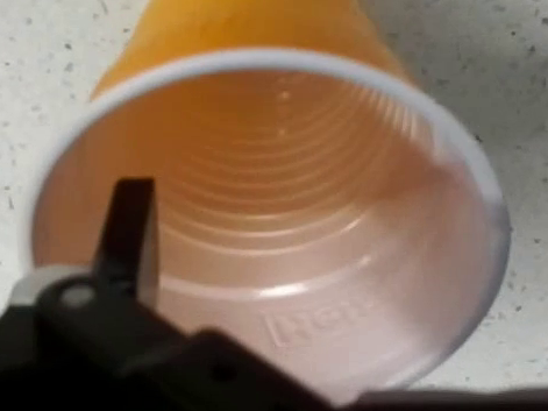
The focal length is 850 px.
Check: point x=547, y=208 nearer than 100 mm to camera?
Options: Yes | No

No

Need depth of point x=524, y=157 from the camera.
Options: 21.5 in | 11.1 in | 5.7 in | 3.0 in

11.1 in

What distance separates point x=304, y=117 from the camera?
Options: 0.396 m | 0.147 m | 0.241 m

0.241 m

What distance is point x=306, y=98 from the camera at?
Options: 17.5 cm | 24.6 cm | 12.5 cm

24.6 cm

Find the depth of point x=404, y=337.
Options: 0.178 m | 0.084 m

0.178 m

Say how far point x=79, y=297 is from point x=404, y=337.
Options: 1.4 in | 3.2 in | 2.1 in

3.2 in

